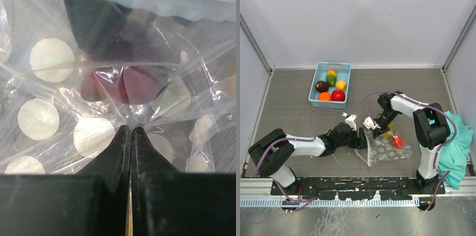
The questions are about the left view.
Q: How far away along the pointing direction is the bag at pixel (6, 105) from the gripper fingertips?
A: 3.2 centimetres
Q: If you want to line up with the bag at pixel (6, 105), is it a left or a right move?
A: left
